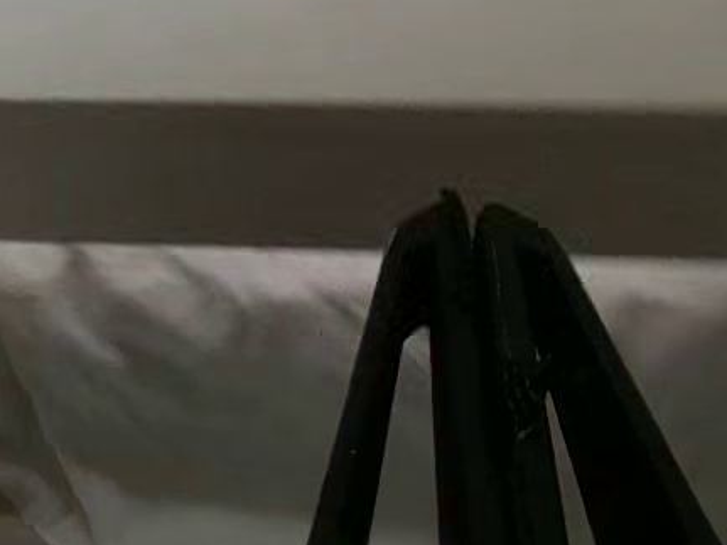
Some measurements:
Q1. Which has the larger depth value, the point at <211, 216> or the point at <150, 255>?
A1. point at <150, 255>

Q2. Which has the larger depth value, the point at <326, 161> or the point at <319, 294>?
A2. point at <319, 294>

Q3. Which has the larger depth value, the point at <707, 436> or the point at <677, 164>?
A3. point at <707, 436>

